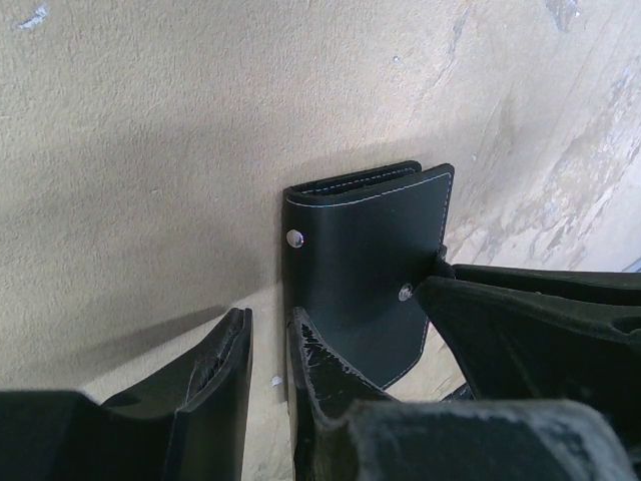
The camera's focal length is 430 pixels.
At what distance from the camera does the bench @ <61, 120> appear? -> 9.9 centimeters.
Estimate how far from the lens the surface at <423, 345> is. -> 21.4 centimeters.
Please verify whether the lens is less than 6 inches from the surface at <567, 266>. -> No.
